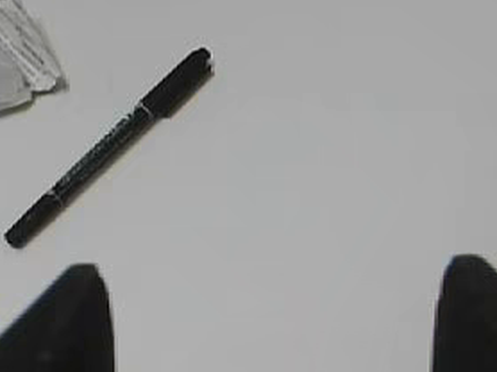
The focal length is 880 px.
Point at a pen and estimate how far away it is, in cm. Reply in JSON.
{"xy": [109, 145], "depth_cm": 41.0}
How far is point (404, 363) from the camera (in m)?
0.355
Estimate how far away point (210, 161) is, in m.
0.415
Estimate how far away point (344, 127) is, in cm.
42.9
